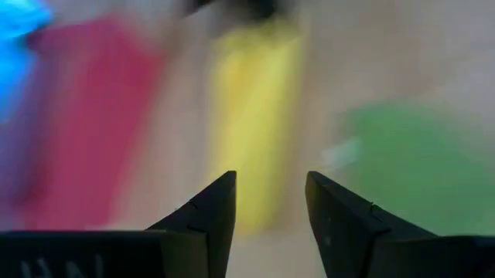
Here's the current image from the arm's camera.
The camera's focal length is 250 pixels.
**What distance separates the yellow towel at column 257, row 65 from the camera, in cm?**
26.8 centimetres.

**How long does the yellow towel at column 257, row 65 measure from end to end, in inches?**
8.7 inches.

